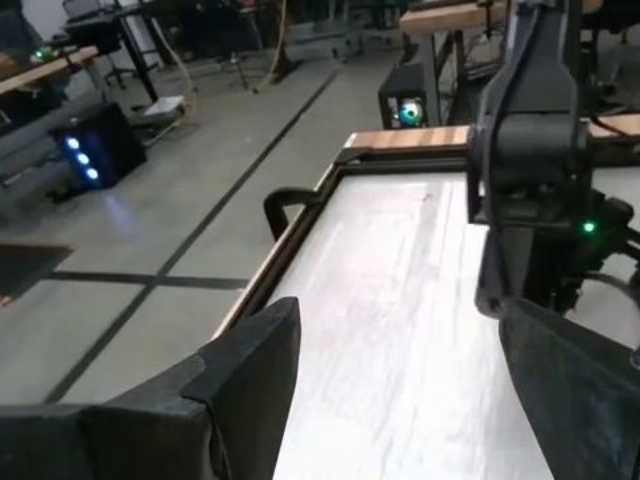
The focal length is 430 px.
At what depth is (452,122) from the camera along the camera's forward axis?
2.51 m

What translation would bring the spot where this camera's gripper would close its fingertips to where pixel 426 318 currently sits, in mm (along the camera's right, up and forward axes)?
(102, -69, 377)

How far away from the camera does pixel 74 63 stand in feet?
11.05

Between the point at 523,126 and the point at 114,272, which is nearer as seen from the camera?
the point at 523,126

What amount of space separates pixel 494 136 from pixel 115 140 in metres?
3.61

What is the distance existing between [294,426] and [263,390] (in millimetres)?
378

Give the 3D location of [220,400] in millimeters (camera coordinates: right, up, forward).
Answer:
(-14, -23, 63)

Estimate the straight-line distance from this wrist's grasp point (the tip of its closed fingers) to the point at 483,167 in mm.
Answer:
216

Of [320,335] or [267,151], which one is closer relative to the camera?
[320,335]

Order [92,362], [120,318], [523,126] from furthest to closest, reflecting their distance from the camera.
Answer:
[120,318]
[92,362]
[523,126]

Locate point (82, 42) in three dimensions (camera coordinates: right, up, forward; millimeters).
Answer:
(-1891, 1583, 3628)

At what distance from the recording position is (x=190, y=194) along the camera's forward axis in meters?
2.99

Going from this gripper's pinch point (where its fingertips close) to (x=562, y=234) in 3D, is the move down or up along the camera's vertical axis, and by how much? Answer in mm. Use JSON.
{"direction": "up", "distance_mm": 24}

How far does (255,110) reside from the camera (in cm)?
408.6

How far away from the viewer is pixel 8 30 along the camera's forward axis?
3.45 metres

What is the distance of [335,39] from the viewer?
16.630 ft

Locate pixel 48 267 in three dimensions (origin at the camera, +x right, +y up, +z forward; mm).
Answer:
(-1562, -160, 2634)

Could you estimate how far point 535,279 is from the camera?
0.967 ft

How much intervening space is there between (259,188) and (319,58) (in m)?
2.99

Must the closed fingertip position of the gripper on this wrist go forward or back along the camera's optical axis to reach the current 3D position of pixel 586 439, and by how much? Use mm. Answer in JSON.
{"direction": "back", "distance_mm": 40}

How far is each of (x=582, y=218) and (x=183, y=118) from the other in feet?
14.71

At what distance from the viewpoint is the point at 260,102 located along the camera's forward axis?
14.029ft

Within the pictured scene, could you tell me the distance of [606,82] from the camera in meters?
2.67

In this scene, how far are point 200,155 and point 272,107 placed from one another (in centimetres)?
92.4

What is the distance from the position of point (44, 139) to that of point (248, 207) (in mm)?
1766

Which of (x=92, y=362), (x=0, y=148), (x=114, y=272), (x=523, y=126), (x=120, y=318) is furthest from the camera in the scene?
(x=0, y=148)

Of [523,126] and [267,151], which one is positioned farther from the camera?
[267,151]
